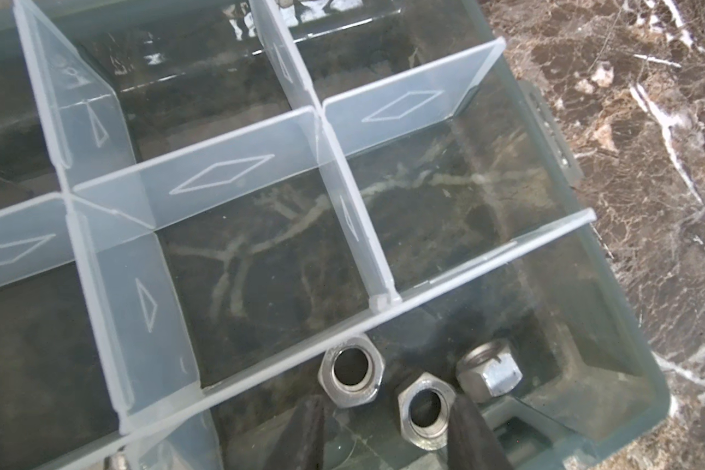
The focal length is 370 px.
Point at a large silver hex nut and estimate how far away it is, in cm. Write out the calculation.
Pixel: (354, 364)
Edges: (324, 389), (382, 357)
Apparent span = √((382 − 324)² + (389 − 357)²) = 66 px
Physical span ≈ 2.4 cm
Distance = focal length × physical span / apparent span = 370 × 2.4 / 66 = 13.5 cm
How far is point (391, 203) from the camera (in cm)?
17.2
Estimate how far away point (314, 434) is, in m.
0.080
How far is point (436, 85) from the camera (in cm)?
14.1
